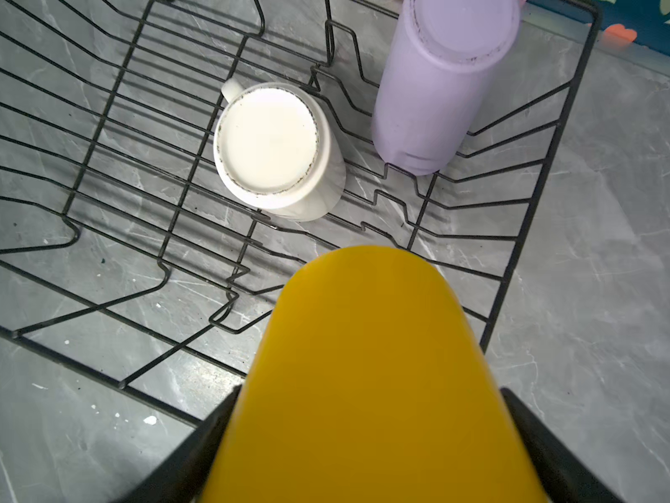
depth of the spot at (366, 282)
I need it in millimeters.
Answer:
It's 85mm away.
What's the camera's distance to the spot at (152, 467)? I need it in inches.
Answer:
Looks like 12.7in.
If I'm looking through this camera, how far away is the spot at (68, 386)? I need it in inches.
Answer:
13.3in, roughly.
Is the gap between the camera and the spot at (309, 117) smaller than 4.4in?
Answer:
no
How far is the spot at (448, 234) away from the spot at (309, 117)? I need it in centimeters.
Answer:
Around 17.4cm.
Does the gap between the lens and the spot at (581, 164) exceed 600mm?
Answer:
no
